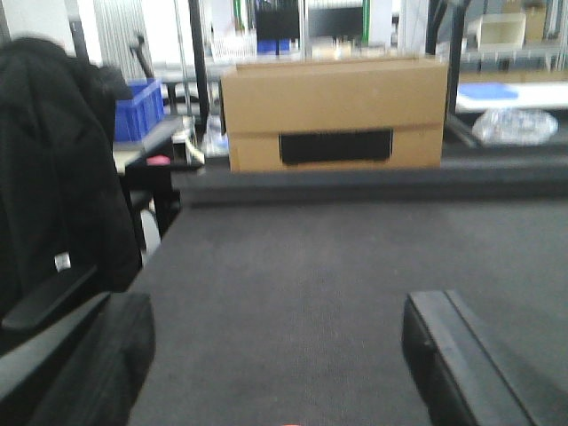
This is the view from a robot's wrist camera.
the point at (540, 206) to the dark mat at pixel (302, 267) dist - 20.5 in
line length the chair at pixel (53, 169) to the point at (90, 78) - 10.6 in
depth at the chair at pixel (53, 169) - 38.4 in
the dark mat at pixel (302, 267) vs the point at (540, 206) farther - The point at (540, 206)
